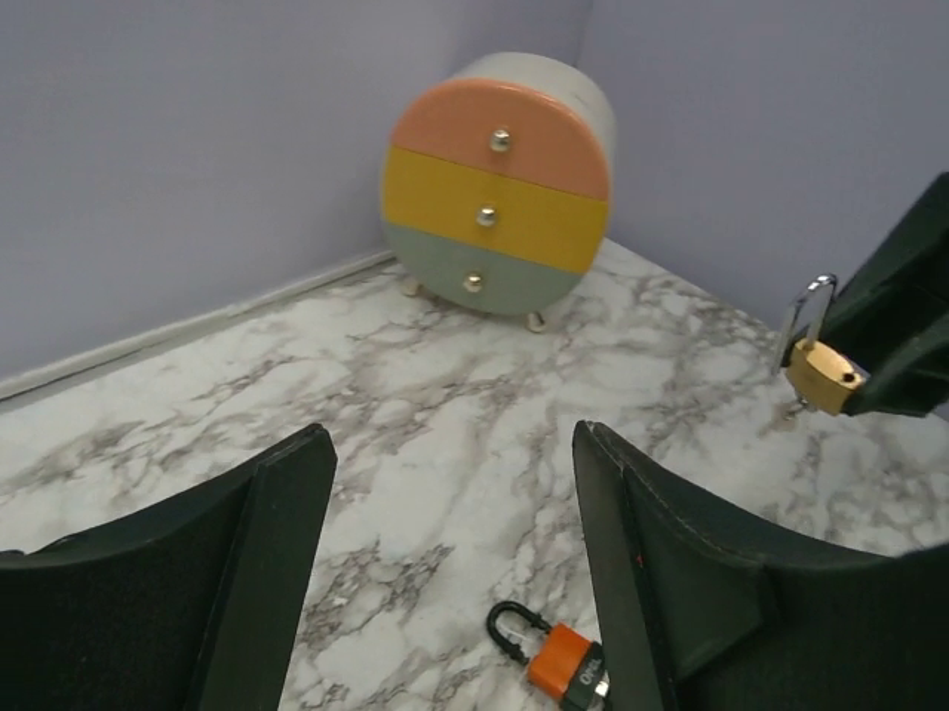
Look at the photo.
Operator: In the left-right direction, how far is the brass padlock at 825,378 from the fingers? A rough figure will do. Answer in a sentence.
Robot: With respect to the gripper tips, the lateral displacement of the brass padlock at 825,378 is 16 centimeters right.
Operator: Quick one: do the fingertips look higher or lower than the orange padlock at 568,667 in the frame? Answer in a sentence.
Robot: In the frame, the fingertips appear higher than the orange padlock at 568,667.
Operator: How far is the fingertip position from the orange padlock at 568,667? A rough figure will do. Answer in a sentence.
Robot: From the end effector fingertips to the orange padlock at 568,667 it is 28 centimeters.
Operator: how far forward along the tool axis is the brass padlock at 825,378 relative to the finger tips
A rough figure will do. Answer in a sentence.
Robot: Along the gripper's pointing direction, the brass padlock at 825,378 lies ahead of the fingertips by 7 centimeters.
